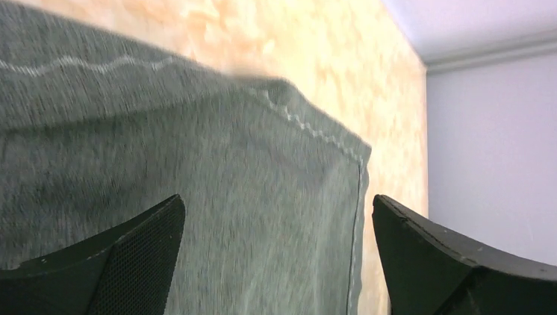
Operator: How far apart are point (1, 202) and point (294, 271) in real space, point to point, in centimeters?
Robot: 19.6
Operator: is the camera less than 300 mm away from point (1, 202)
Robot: yes
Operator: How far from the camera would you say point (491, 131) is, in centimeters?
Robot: 65.6
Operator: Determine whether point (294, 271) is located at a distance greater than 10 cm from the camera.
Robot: yes
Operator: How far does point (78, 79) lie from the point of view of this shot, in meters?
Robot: 0.134
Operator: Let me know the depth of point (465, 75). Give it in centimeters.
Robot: 69.3
